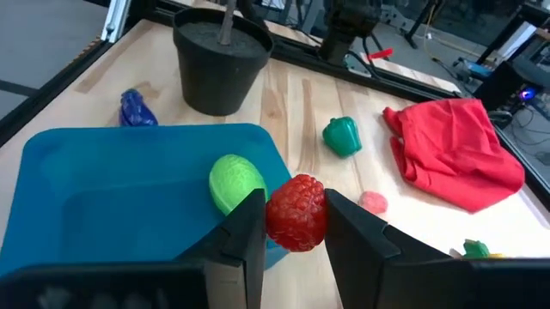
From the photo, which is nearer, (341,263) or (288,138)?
(341,263)

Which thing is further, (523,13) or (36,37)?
(523,13)

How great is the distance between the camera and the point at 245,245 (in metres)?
0.063

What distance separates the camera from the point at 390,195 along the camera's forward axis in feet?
1.188

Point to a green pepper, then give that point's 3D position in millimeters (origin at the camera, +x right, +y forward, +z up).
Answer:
(341, 136), at (90, 367, 22)

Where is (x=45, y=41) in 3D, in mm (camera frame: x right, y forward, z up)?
(-1363, 1663, 674)

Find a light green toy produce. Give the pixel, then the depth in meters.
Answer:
(234, 182), 0.243 meters

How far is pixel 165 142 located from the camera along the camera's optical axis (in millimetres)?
244

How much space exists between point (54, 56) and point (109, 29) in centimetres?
161.1

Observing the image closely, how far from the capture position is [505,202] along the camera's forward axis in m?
0.432

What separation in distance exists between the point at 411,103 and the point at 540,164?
272.9cm

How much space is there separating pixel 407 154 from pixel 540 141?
3.392 meters

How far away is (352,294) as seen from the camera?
77mm

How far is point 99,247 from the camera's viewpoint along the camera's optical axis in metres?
0.216

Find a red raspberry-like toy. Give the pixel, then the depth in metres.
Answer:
(296, 213), 0.095 metres

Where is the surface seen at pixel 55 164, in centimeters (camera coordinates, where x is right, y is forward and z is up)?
(-16.6, 21.2, -0.8)

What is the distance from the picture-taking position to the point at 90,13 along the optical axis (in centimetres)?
204.8

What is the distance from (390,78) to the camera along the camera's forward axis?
60.8 centimetres

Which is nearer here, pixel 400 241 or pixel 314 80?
pixel 400 241

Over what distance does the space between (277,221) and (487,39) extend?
5.823 meters
